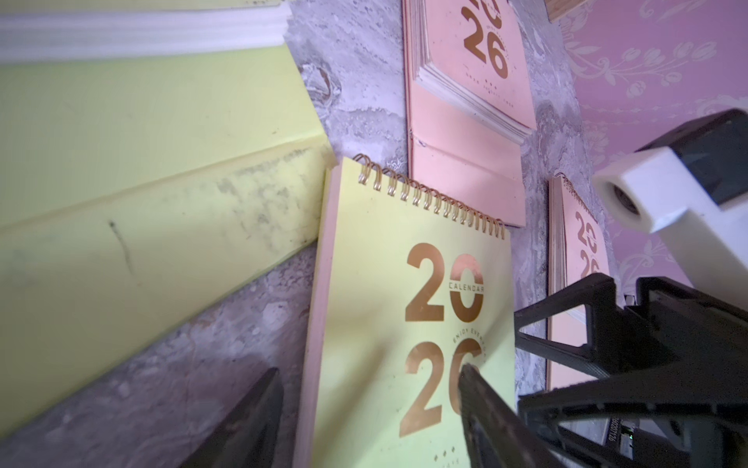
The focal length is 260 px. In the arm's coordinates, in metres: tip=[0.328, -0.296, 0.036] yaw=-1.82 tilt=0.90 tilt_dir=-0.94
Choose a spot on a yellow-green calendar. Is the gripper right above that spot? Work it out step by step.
Yellow-green calendar: at (411, 312)
Where the gripper would land: (359, 372)
Error right in the image ~ 0.029 m
Error up in the image ~ 0.019 m
Image right, in the arm's axes = (cos(yaw), sin(yaw)) = (cos(-1.82), sin(-1.82)) = (-0.247, -0.969)
Image up, in the arm's axes = (-sin(yaw), cos(yaw)) = (0.969, -0.247)
Move = error right * image right + error up * image up = 0.029 * (-0.247, -0.969) + 0.019 * (0.969, -0.247) = (0.011, -0.033) m
Goal = tip + move = (0.328, -0.296) + (0.011, -0.033) = (0.339, -0.329) m
Distance to move = sqrt(0.011**2 + (-0.033)**2) = 0.035 m
Lined up (within 0.02 m)? 0.035 >= 0.02, so no
